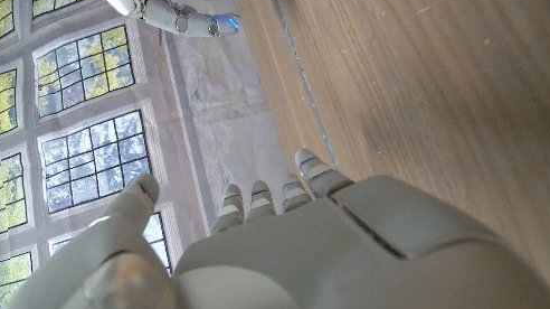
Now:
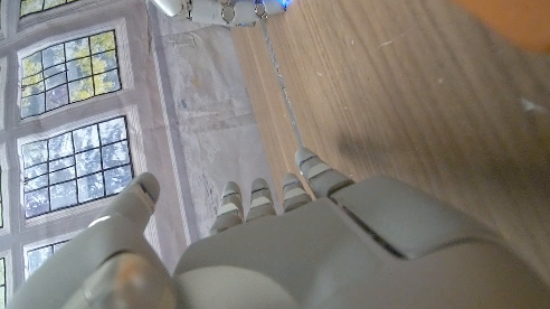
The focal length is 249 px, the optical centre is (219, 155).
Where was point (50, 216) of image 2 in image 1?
[72, 210]
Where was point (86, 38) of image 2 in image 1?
[98, 35]
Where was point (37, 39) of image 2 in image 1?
[50, 39]
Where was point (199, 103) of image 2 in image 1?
[212, 94]
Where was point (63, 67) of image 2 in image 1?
[77, 65]
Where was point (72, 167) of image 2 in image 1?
[91, 162]
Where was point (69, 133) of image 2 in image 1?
[87, 130]
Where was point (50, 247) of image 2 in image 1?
hidden
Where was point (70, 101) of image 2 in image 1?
[86, 98]
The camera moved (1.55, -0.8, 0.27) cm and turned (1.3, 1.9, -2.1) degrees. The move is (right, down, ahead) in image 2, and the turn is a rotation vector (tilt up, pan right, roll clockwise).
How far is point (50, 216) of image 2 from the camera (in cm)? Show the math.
In image 1: (72, 210)
Lens distortion: small
Without the rotation = (72, 210) rotated by (-1.3, -1.9, 2.1) degrees = (58, 211)
Shift in x = 58 − 50 = 8 px, too small to triangulate
Depth by eye ≈ 56.6 cm
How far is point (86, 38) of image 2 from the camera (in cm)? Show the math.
In image 1: (98, 35)
Lens distortion: small, but non-square pixels can throw off triangulation
Depth by eye ≈ 64.9 cm
